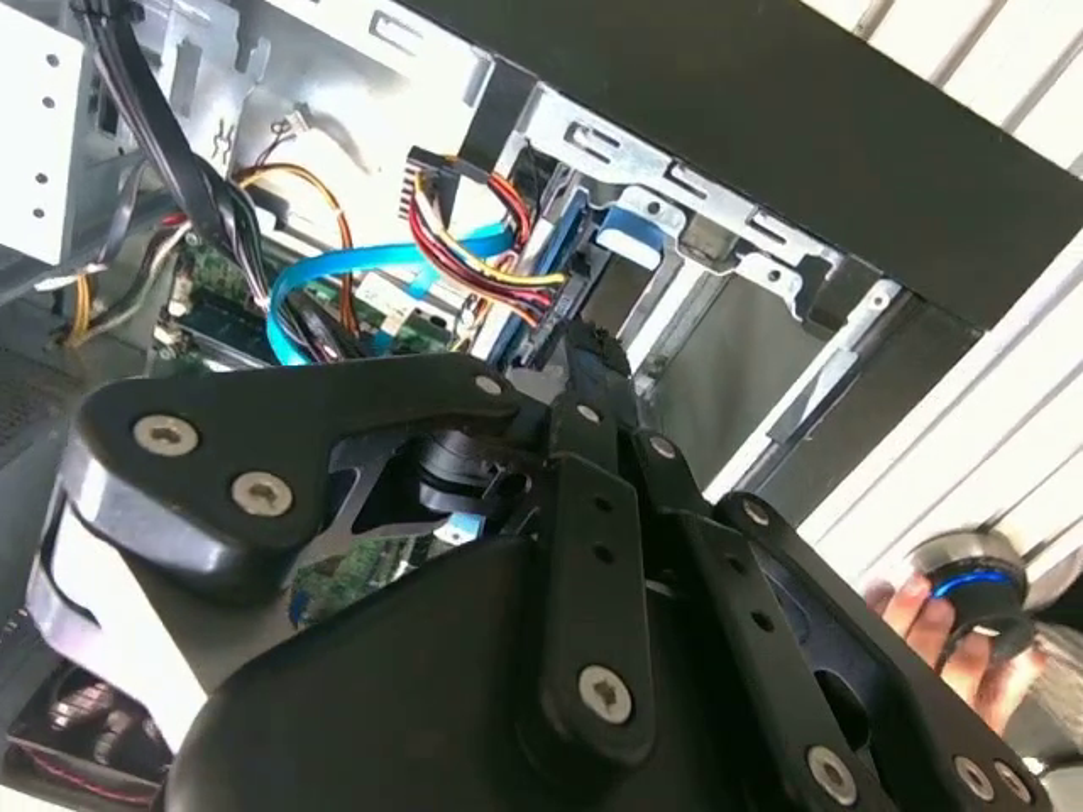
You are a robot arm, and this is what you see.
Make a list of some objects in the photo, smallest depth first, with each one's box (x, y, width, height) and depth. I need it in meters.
multicolored wire bundle: [404, 157, 161, 169], 0.181 m
blue flat cable: [266, 225, 247, 140], 0.237 m
black cable bundle: [73, 0, 196, 306], 0.242 m
green circuit board: [289, 538, 124, 90], 0.451 m

